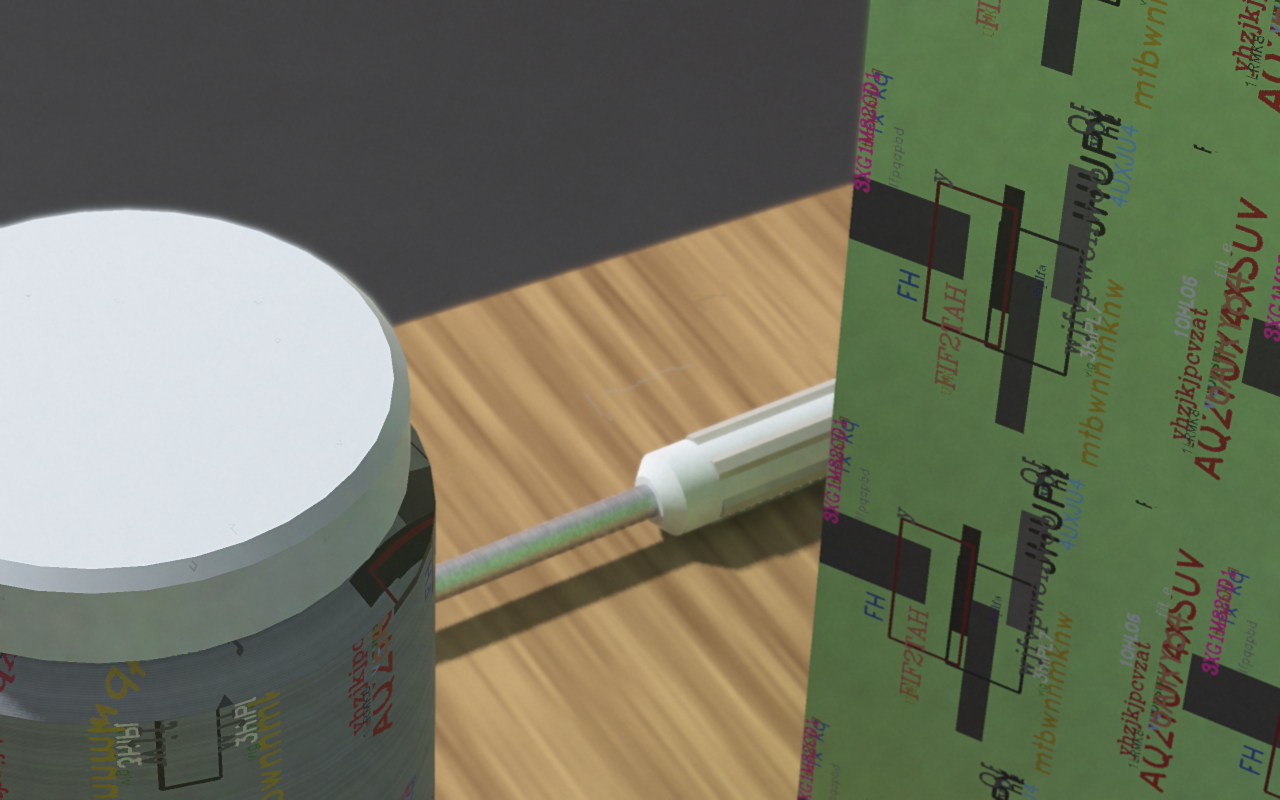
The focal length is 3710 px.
Along the camera's viewing axis, the screwdriver near [677, 487] is 622 mm out.
The distance of the screwdriver near [677, 487] from point [1121, 230] is about 177 mm.
Along the camera's viewing axis, point [780, 66] is 1984 mm out.
In this photo, of point [790, 599] and point [1121, 230], the one closer to the camera is point [1121, 230].
Looking through the camera, point [414, 386] is about 661 mm away.
